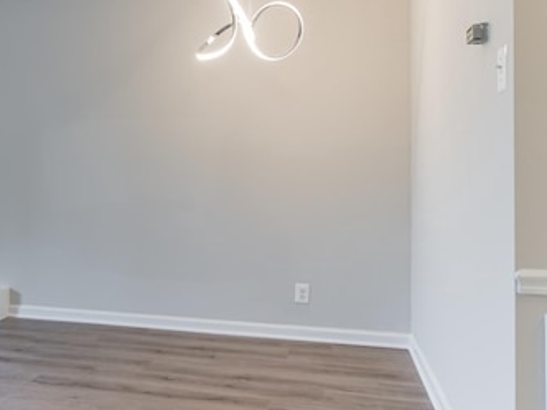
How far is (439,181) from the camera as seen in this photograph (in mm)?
2583

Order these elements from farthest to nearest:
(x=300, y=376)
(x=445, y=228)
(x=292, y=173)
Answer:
(x=292, y=173) → (x=300, y=376) → (x=445, y=228)

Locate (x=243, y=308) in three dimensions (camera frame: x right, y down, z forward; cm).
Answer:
(-24, 74, 360)

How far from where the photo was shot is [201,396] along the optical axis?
2621 mm

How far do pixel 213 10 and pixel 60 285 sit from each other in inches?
95.1

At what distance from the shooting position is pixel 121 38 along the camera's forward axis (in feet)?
11.7

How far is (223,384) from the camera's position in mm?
2781

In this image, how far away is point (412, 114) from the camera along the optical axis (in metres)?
3.35

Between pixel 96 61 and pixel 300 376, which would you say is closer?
pixel 300 376

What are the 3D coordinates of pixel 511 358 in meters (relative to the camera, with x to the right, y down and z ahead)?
(0.68, 0.45, 1.63)

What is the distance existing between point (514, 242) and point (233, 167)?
2208mm

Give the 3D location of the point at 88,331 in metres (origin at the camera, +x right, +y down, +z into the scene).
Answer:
(-1.38, 0.95, 3.52)

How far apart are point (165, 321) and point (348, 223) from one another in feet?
4.95

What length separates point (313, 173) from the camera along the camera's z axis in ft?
11.4

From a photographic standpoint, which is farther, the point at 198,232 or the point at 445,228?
the point at 198,232

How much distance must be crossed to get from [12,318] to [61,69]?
2.04 m

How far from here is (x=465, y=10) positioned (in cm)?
207

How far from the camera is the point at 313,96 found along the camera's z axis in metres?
3.44

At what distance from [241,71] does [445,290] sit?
6.36ft

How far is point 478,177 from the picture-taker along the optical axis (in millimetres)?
1920

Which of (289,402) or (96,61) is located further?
(96,61)

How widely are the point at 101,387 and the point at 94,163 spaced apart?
172 centimetres

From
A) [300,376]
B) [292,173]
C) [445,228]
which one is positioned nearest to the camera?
[445,228]
